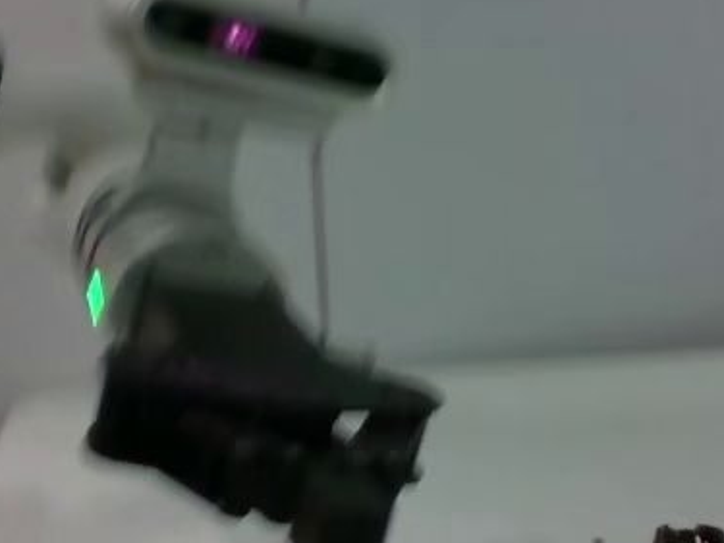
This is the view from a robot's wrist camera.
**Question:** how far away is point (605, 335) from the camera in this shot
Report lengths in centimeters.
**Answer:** Roughly 85.2 centimeters.

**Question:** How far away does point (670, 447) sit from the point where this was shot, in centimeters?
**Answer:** Close to 73.8 centimeters.

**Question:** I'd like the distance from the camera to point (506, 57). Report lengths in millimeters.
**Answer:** That's 773 millimeters.

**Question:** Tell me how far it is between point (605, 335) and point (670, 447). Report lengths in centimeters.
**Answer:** Somewhere around 13.3 centimeters.

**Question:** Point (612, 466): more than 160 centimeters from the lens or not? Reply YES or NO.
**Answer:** NO.

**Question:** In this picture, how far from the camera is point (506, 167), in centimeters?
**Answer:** About 79.7 centimeters.

